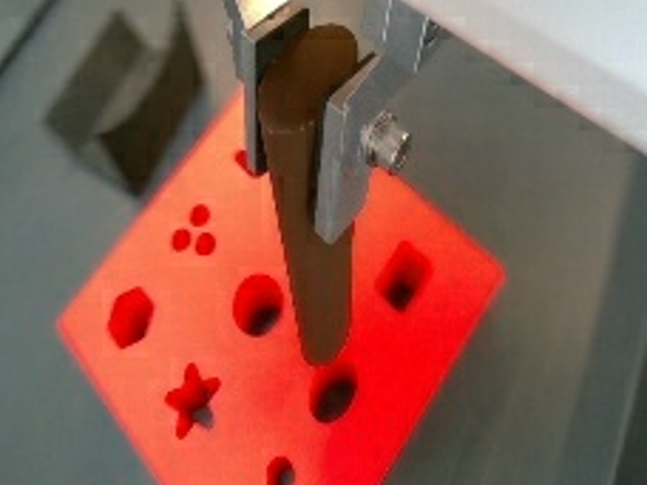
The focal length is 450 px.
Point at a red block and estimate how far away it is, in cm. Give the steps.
Position in the image: (271, 460)
Opposite edges: (105, 264), (401, 449)
Span in the image = √((401 − 105)² + (449 − 264)²) = 349 px
Actual span ≈ 23.4 cm
Depth = focal length × actual span ÷ span in the image = 450 × 23.4 ÷ 349 = 30.2 cm
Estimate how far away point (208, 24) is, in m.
0.473
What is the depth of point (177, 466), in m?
0.285
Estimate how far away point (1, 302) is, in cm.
40.3
